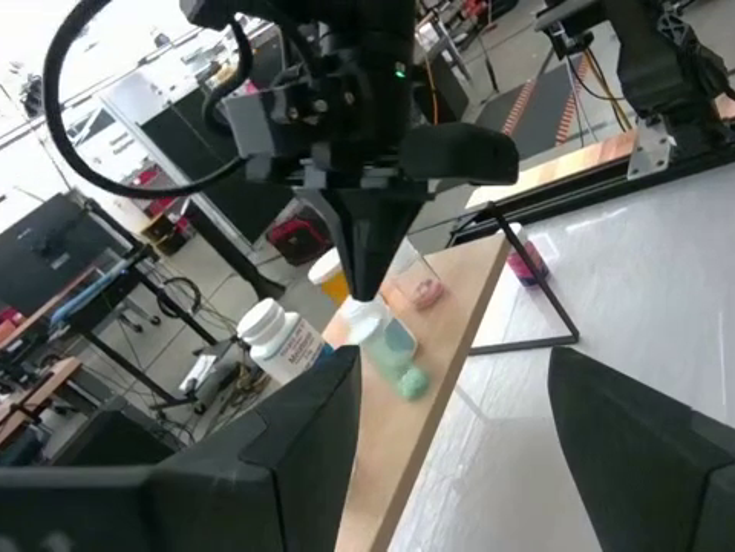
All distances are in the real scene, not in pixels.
how far is it the spot at pixel column 170, row 362 to the spot at pixel column 264, row 374
104.4 centimeters
how far is it the spot at pixel column 406, row 443 to the spot at pixel column 434, row 460
20.1 centimeters
how far is it the spot at pixel column 130, row 284 to the spot at pixel column 565, row 511
331.8 centimeters
Does the gap between the lens and the spot at pixel column 565, row 511 exceed 51 centimeters?
no
For this image, determine the depth of the spot at pixel column 130, row 284.
325.0 centimeters
How far back from the lens is the spot at pixel column 434, row 460?
49.2 centimeters
Please determine whether the spot at pixel column 406, row 443 is closer to the camera than the spot at pixel column 435, row 442.
yes
